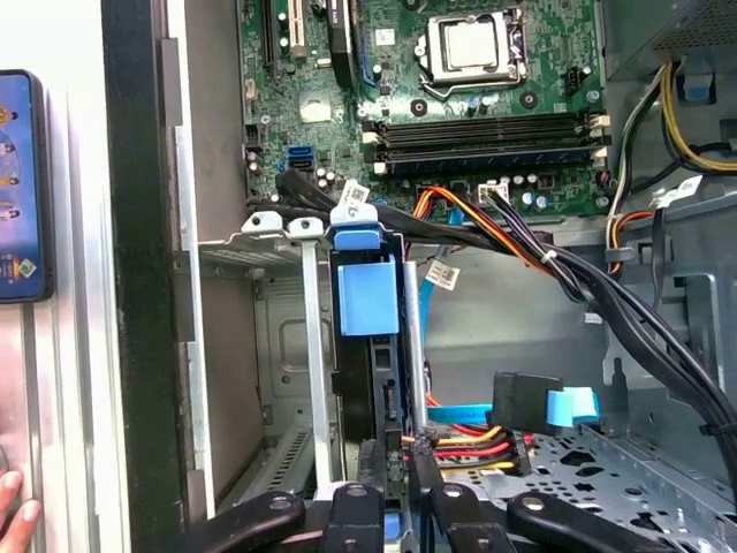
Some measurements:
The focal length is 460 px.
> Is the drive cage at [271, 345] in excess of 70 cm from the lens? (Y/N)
N
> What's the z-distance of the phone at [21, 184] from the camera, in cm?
32.0
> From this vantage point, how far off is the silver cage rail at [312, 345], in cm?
16.9
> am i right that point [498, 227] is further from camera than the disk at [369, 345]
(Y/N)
Y
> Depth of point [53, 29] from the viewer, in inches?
13.1
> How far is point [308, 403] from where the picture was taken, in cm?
31.9
